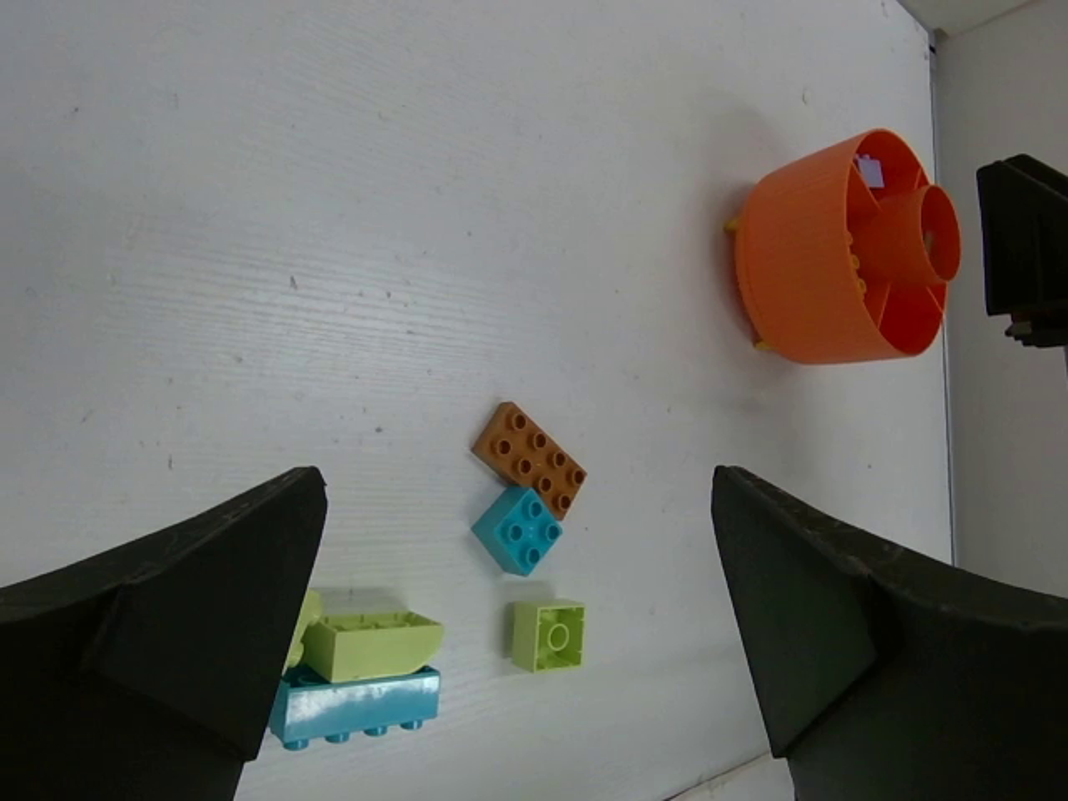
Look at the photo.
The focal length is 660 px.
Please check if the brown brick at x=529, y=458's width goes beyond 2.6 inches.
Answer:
No
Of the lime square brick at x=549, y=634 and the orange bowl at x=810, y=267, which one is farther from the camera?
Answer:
The orange bowl
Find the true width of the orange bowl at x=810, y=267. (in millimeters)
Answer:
148 millimeters
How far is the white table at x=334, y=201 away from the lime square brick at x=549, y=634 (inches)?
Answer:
8.9 inches
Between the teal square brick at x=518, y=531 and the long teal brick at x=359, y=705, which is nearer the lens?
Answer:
The long teal brick
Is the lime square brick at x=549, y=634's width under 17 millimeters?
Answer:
No
